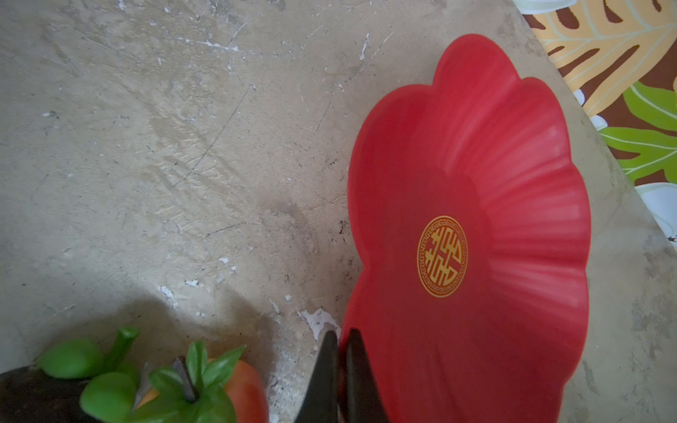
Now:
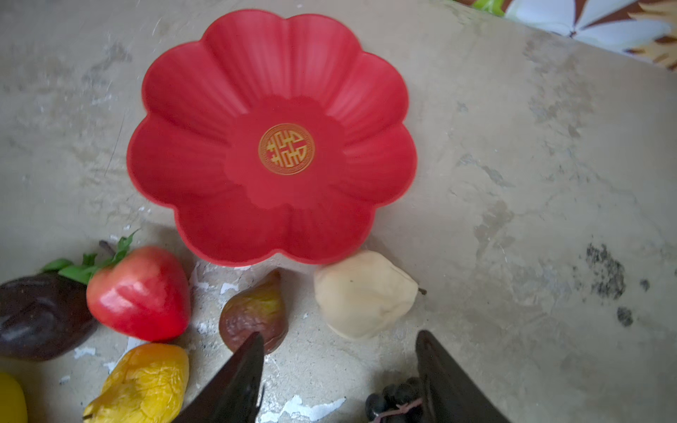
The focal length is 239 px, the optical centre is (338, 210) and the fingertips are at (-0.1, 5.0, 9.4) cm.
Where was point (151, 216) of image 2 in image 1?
[233, 279]
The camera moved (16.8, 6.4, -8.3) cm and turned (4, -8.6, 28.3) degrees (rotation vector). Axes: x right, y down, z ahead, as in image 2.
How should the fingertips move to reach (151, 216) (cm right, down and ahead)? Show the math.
In image 1: (233, 279)
Lens distortion: small
Without the rotation = (233, 279) rotated by (-4, 8.6, -28.3) degrees = (317, 327)
Shift in x = 317 - 151 = 166 px
Pixels from centre = 317 - 338 = -21 px
Depth = (focal length · move right - pixels from centre · move ahead) / shift = (239 · 16.8 - (-21) · (-8.3)) / 166 = (4015.2 - 174.3) / 166 = 3840.9 / 166 = 23.1 cm
Right of the camera = (x - centre x) · depth / focal length = (151 - 338) · 23.1 / 239 = -18.1 cm
Down from the camera = (y - centre y) · depth / focal length = (216 - 210) · 23.1 / 239 = 0.6 cm
Offset = (right, down, depth) - fingertips = (-18.1, 0.6, 23.1) - (-0.1, 5.0, 9.4) = (-18.0, -4.4, 13.7) cm
Is that point where the fingertips would close? no
